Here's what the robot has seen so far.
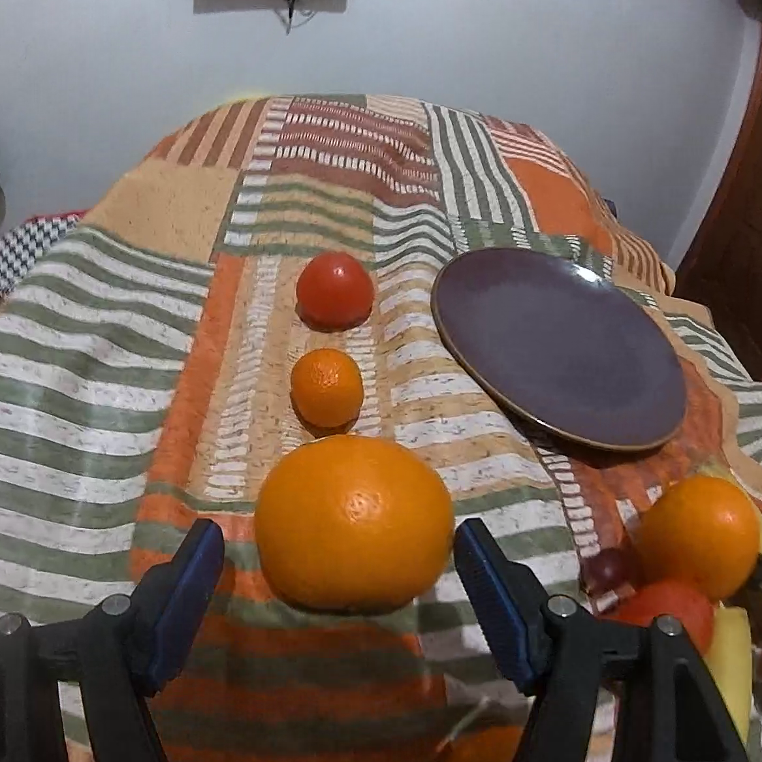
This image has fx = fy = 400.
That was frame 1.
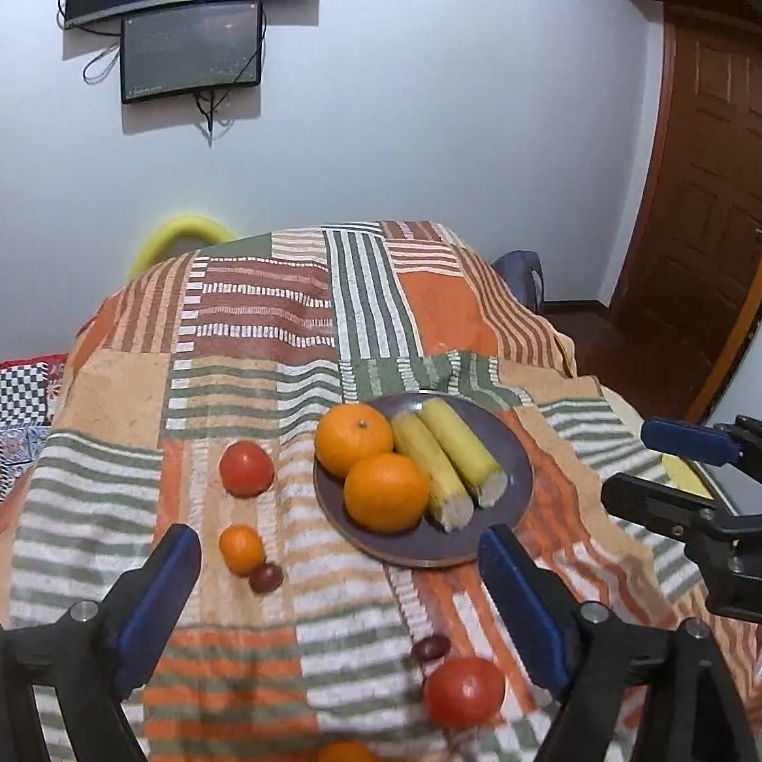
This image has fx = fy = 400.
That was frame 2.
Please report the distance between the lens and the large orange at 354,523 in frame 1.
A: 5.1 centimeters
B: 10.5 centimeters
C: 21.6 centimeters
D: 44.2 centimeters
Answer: B
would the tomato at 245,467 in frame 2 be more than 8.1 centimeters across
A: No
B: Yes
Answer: A
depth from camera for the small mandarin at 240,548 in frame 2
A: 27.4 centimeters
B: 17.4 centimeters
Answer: A
